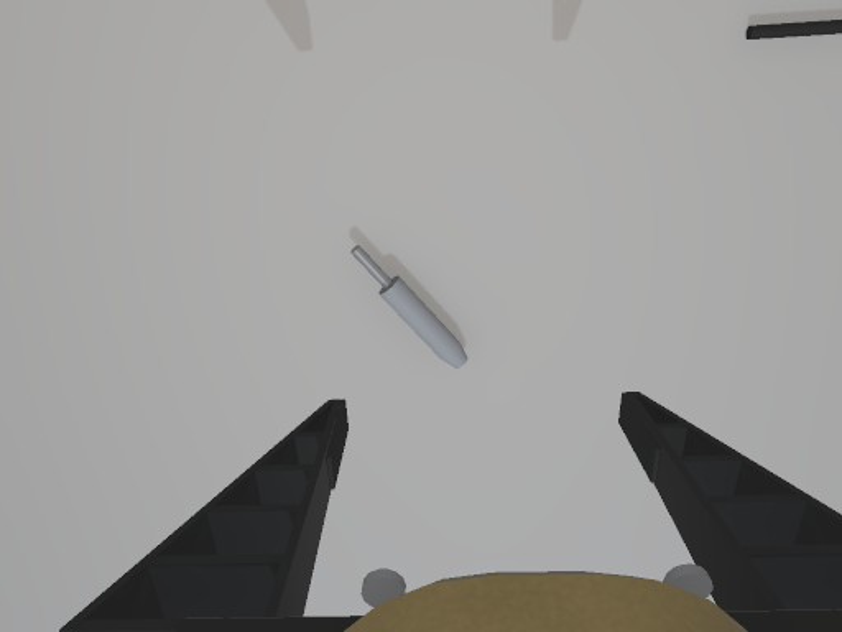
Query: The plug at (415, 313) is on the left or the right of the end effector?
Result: left
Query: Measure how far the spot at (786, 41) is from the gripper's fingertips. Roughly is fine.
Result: 147 mm
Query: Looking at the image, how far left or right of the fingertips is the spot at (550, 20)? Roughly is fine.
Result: 23 mm to the right
